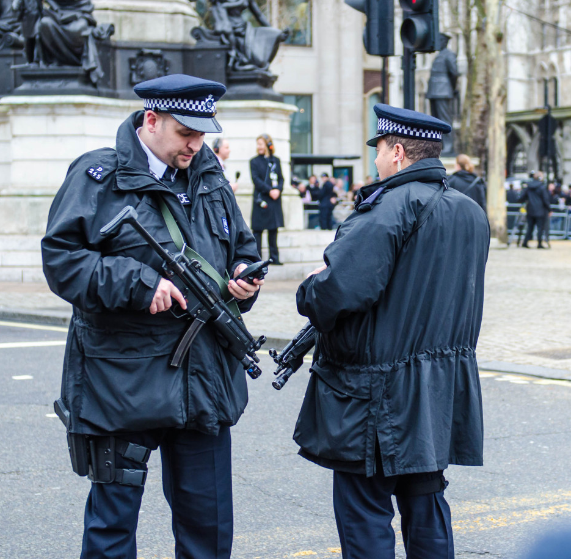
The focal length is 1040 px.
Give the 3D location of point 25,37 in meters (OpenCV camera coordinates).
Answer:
(-3.84, -3.57, 15.27)

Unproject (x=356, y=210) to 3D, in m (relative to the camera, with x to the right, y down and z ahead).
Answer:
(0.23, -0.23, 3.38)

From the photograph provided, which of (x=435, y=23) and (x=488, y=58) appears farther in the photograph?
(x=488, y=58)

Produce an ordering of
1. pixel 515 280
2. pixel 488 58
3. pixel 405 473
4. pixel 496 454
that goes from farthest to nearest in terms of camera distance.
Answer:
pixel 488 58 > pixel 515 280 > pixel 496 454 > pixel 405 473

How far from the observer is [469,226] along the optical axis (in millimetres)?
3385

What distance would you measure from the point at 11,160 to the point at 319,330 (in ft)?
42.6

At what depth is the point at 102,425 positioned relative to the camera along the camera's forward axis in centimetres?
327

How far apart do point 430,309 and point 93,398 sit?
1115 millimetres

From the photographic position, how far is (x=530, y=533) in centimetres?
457

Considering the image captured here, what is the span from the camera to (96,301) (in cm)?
325

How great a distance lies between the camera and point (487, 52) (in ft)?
82.1

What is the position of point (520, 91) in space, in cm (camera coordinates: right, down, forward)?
(1662, -1325, 7303)

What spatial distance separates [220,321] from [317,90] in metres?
41.4

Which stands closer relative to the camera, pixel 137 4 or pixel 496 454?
pixel 496 454

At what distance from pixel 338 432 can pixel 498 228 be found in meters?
22.8

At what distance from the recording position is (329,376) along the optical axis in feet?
11.1

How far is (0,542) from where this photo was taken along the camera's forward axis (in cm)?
438

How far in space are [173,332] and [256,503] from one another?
192cm

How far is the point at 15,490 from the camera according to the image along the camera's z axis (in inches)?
202

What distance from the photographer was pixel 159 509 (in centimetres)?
492

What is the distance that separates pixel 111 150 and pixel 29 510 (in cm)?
214

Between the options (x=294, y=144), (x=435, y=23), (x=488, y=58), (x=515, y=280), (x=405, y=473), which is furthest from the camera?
(x=294, y=144)
